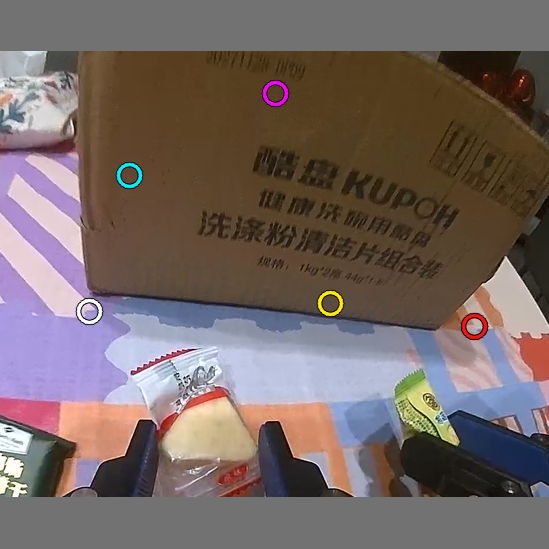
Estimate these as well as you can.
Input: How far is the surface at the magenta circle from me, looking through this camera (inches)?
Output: Roughly 4.5 inches
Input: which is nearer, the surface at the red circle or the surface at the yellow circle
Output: The surface at the yellow circle
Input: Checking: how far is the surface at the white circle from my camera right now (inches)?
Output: Roughly 6.5 inches
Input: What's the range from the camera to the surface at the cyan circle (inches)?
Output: Roughly 5.0 inches
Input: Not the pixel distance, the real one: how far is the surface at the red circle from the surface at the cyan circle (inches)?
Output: Roughly 10.9 inches
